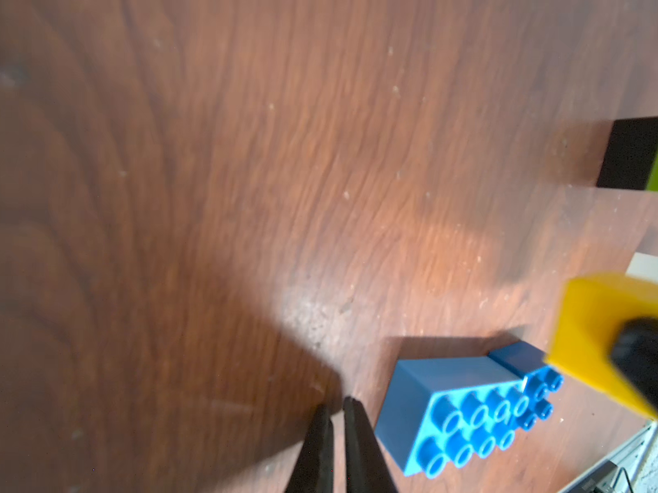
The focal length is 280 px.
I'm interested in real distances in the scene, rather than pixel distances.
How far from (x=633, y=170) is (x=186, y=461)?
0.213 metres

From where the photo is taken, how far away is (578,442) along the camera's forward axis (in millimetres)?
244

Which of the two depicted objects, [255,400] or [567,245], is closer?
[255,400]

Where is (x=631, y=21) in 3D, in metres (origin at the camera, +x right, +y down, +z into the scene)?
(0.133, -0.093, 0.115)

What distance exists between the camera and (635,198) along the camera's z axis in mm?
162

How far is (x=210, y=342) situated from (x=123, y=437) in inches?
1.10

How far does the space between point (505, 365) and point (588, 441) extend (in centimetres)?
25.8

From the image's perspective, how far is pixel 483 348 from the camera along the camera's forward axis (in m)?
0.130

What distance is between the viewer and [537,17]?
9.1 centimetres

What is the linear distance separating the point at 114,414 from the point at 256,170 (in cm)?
6.2

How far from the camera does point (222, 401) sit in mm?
77

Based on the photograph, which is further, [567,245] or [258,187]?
[567,245]

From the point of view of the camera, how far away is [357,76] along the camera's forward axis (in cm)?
7.0

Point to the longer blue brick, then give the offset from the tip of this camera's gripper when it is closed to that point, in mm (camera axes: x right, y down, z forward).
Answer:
(452, 410), offset (37, 1, -4)

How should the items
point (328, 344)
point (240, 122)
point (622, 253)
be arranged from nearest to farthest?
point (240, 122)
point (328, 344)
point (622, 253)

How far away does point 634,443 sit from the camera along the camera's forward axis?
0.374m

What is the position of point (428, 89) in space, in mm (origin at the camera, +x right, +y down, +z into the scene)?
(30, -43, 80)

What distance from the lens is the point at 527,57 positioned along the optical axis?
94 millimetres
